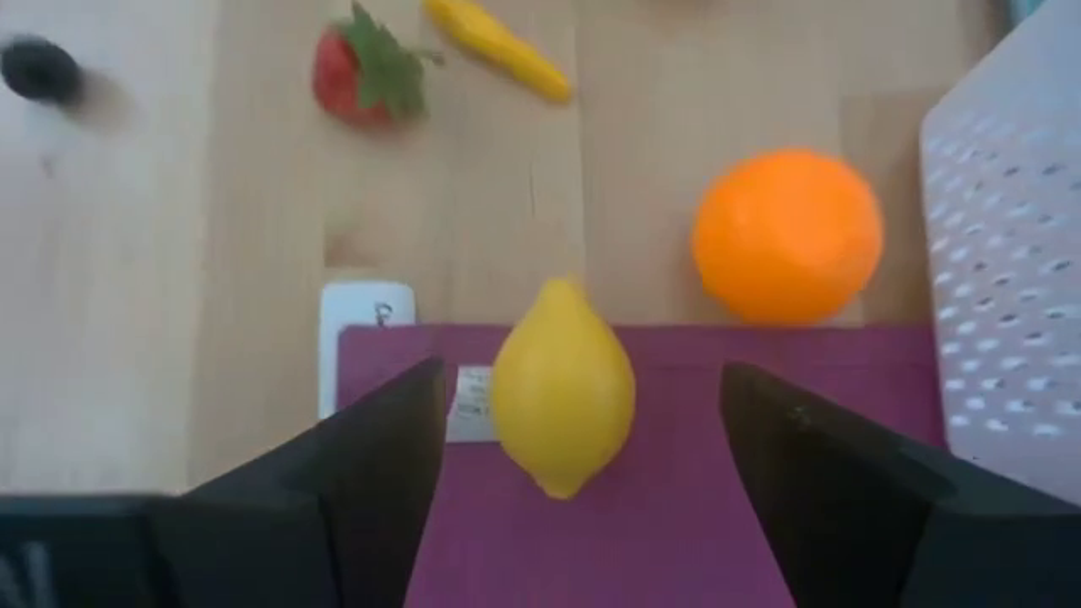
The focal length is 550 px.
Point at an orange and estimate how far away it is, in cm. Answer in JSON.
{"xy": [786, 238], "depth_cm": 14.9}
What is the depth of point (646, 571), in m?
0.17
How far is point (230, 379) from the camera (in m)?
0.20
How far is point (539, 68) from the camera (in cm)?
19.9
